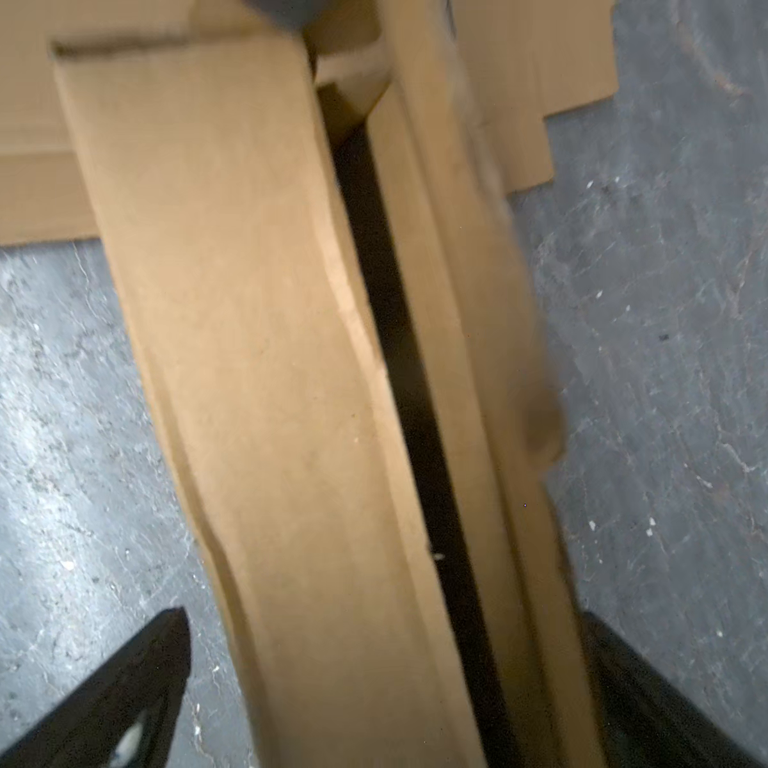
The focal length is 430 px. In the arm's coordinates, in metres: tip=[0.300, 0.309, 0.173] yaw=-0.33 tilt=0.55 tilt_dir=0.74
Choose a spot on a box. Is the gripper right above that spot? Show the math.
Box: at (269, 372)
Where the gripper would land: (372, 631)
Gap right in the image ≈ -0.022 m
Gap up in the image ≈ 0.053 m
Image right, in the arm's axes = (cos(yaw), sin(yaw)) = (cos(-0.33), sin(-0.33)) = (0.946, -0.324)
Image up, in the arm's axes = (-sin(yaw), cos(yaw)) = (0.324, 0.946)
Move = gap right × image right + gap up × image up = -0.022 × (0.946, -0.324) + 0.053 × (0.324, 0.946) = (-0.004, 0.057) m
Target = tip + move = (0.300, 0.309) + (-0.004, 0.057) = (0.296, 0.366) m
Length of the move = √((-0.004)² + 0.057²) = 0.057 m
Lined up (within 0.02 m)? 0.057 ≥ 0.02, so no
